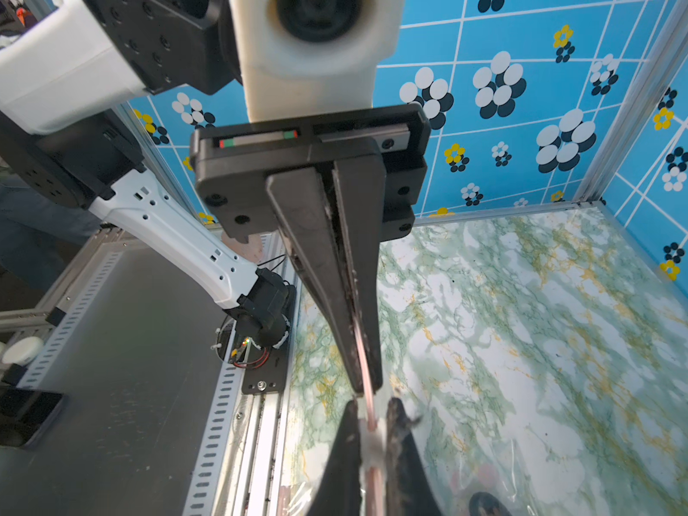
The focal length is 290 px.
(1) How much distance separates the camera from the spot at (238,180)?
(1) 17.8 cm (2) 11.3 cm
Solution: (2)
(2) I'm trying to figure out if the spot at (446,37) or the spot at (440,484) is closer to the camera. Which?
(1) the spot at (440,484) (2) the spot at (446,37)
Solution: (1)
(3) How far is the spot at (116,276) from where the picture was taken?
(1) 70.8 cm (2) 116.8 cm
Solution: (1)
